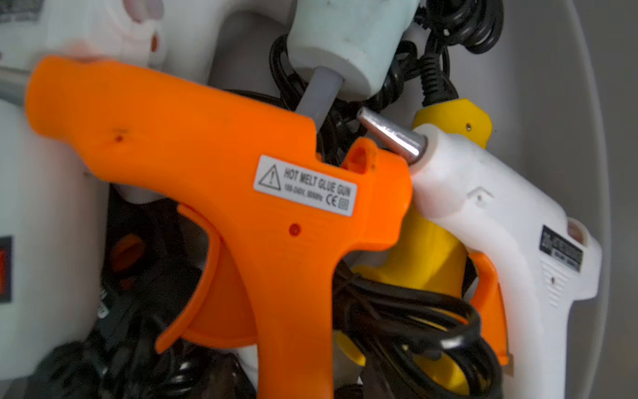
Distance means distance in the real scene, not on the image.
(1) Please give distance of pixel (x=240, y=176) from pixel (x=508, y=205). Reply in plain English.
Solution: roughly 9.4 centimeters
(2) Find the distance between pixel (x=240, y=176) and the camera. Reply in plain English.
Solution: Somewhere near 7.8 centimeters.
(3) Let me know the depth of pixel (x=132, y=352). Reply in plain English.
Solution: About 8.9 centimeters.
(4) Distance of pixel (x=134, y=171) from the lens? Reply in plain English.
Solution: 7.2 centimeters, roughly.
